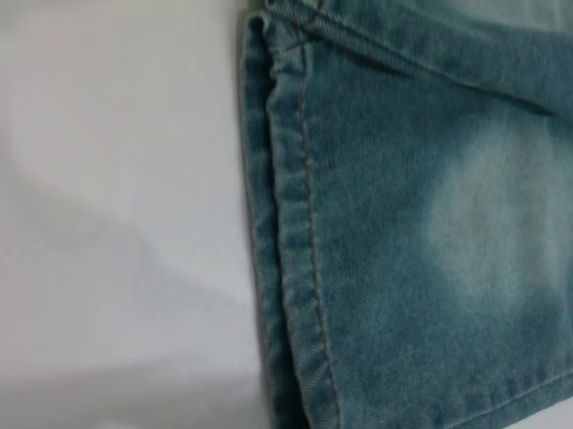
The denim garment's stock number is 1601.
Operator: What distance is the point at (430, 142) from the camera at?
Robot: ~245 millimeters.
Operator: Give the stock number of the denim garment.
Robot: The denim garment's stock number is 1601.
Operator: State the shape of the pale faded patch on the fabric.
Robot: The faded patch is roughly oval with soft, blurry edges.
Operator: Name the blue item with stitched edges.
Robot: a denim garment
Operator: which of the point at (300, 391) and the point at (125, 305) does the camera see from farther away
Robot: The point at (300, 391).
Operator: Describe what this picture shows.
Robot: A piece of faded blue denim clothing with stitched edges lies folded on a plain white surface.
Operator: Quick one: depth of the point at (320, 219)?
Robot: ~203 millimeters.
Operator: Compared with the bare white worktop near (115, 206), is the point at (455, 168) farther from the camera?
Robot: Yes.
